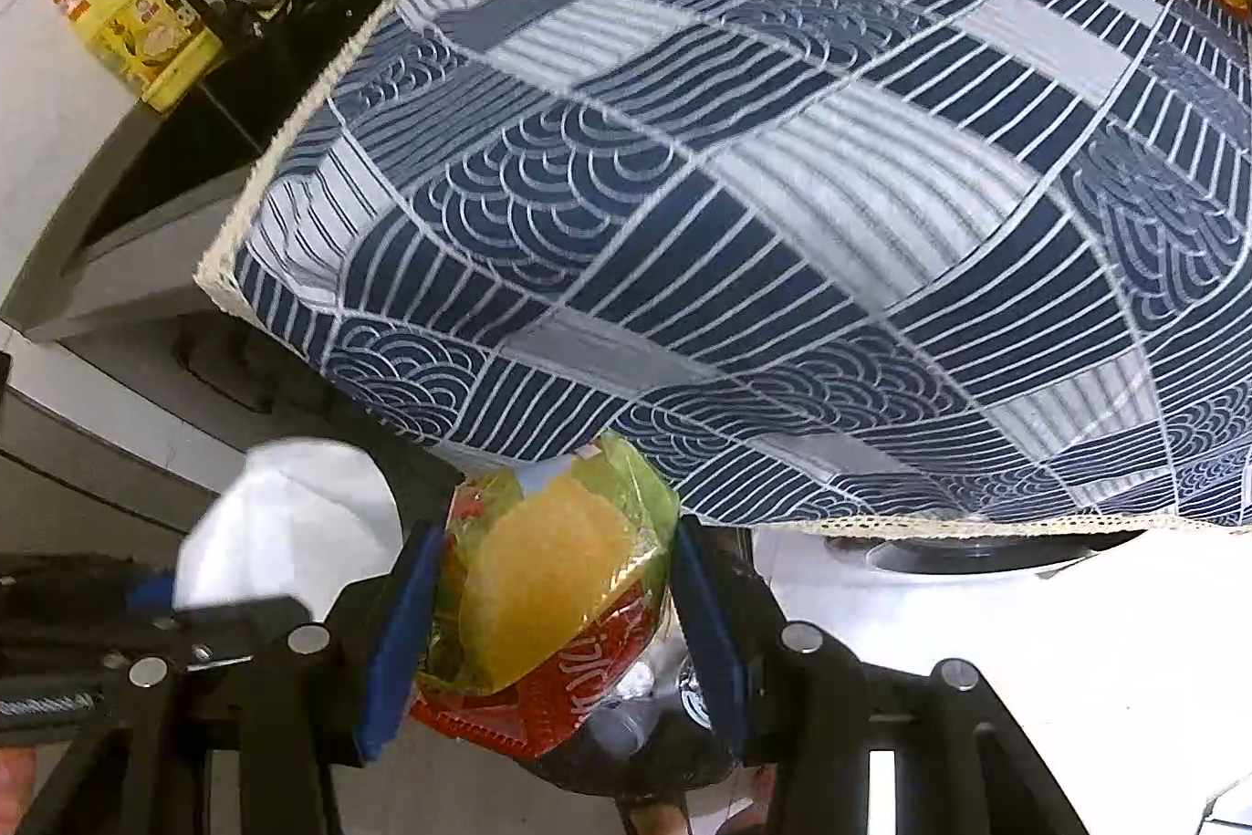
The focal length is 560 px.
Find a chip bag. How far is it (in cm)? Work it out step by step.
Location: (554, 570)
Endpoints: (440, 572), (658, 612)
Apparent size = √((658 − 440)² + (612 − 572)²) = 222 px
Physical size ≈ 4.4 cm
Distance from the camera = focal length × physical size / apparent size = 560 × 4.4 / 222 = 11.1 cm
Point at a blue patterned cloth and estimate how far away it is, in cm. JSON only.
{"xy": [863, 195], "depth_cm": 12.7}
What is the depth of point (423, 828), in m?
0.820
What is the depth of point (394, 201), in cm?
19.1
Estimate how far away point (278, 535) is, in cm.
15.6
